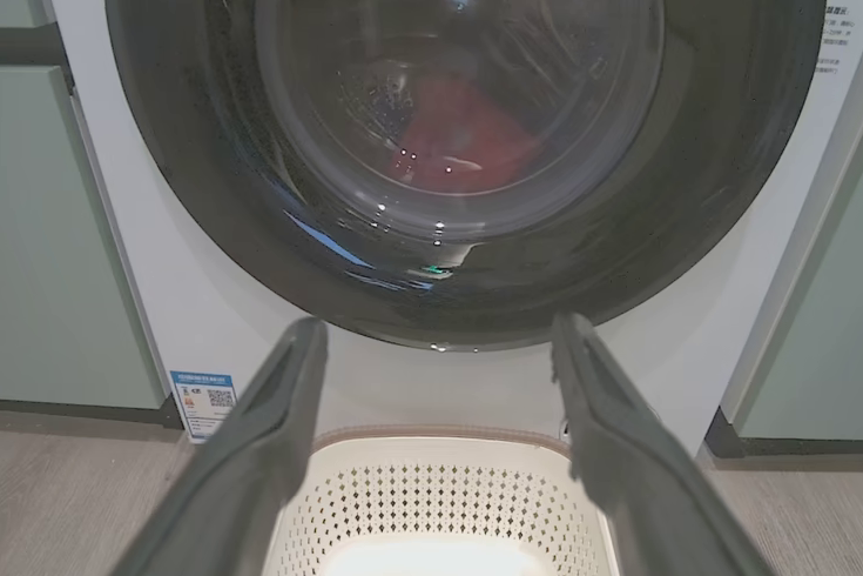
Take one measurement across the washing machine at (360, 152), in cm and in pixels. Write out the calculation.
Actual size ≈ 59.4 cm
Endpoints: (90, 152), (823, 152)
Size in the image = 823 − 90 = 733 px
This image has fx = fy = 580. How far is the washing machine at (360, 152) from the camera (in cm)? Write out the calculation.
Distance from the camera = focal length × actual size / size in the image = 580 × 59.4 / 733 = 47.0 cm
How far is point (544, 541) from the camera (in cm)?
58.8
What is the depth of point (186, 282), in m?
0.55
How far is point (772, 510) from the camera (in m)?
0.67
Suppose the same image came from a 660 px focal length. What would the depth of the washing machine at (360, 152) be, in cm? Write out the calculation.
Distance from the camera = focal length × actual size / size in the image = 660 × 59.4 / 733 = 53.5 cm
